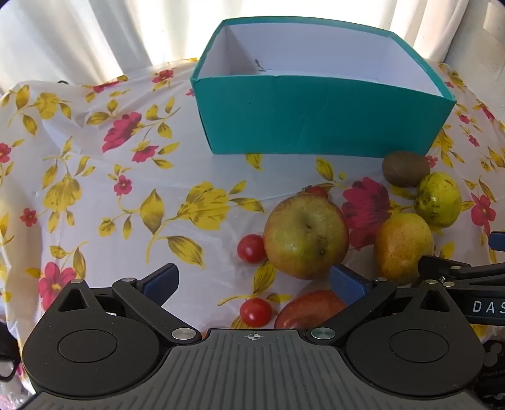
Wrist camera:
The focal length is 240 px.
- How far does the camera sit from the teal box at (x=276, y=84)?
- ~18.7 cm
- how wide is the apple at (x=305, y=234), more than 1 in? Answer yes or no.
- yes
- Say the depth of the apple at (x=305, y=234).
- ~16.7 cm
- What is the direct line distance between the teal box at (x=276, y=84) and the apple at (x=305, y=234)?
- ~13.0 cm
